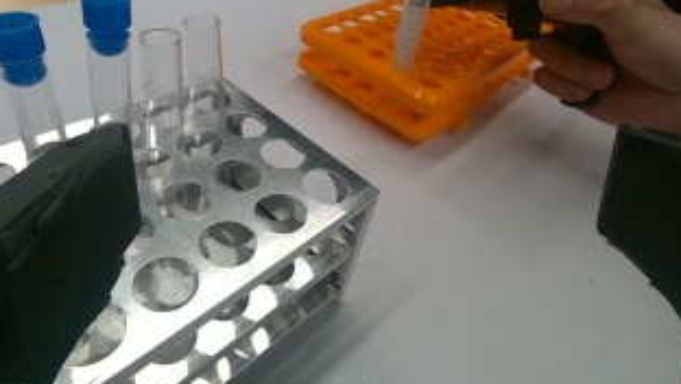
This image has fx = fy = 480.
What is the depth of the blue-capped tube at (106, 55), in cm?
16.4
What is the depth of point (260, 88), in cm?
36.7
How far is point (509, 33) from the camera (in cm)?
41.8
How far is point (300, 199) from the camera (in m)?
0.18
